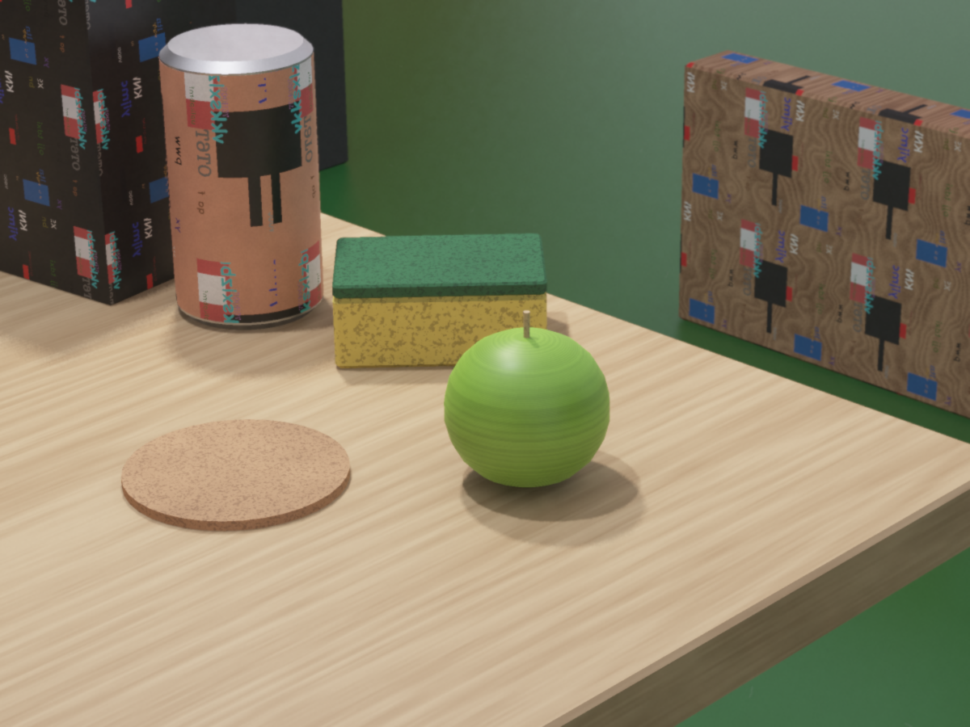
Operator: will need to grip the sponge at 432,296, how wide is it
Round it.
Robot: 4 inches
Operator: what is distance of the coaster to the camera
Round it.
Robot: 35 inches
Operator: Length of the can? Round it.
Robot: 5 inches
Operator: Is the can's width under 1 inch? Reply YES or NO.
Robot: NO
